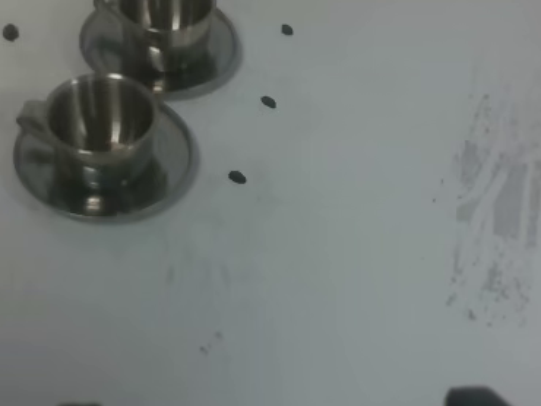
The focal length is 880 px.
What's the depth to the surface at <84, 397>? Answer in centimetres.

38.0 centimetres

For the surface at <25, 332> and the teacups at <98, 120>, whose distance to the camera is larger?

The teacups at <98, 120>

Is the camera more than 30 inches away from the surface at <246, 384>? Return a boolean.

False

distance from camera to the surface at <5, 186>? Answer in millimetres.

456 millimetres

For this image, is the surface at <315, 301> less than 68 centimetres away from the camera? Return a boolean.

True

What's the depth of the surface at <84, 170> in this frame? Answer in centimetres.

43.5 centimetres

